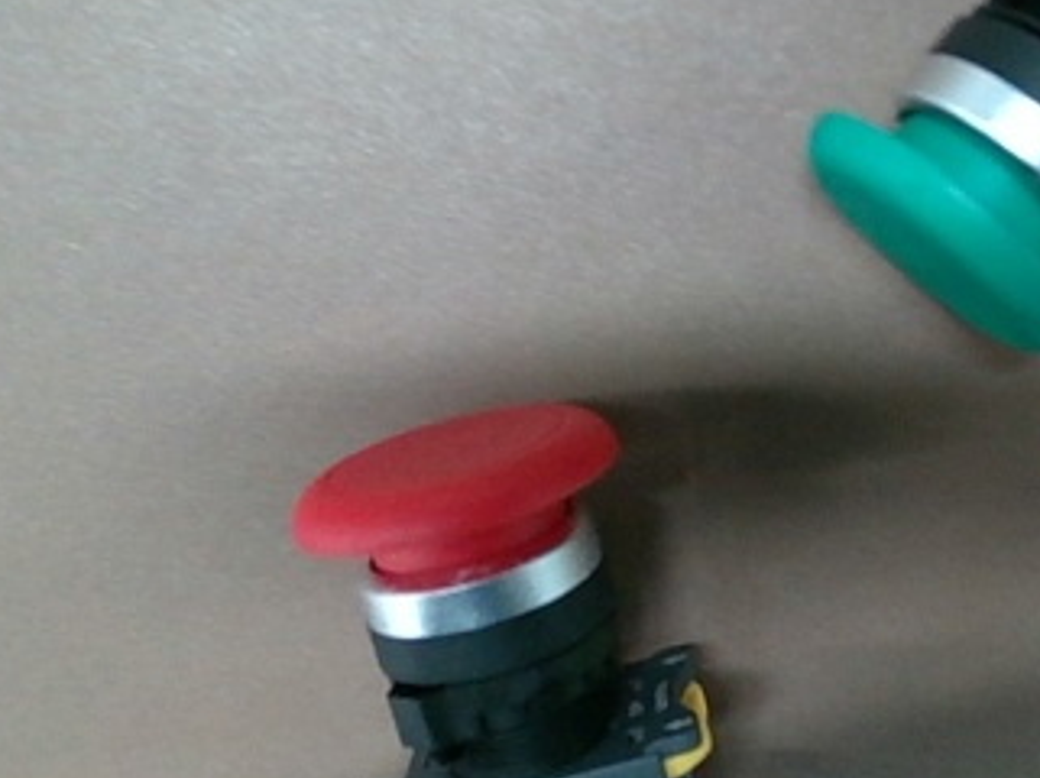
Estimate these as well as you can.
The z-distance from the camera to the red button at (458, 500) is 13.1 centimetres.
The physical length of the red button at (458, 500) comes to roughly 3.5 centimetres.
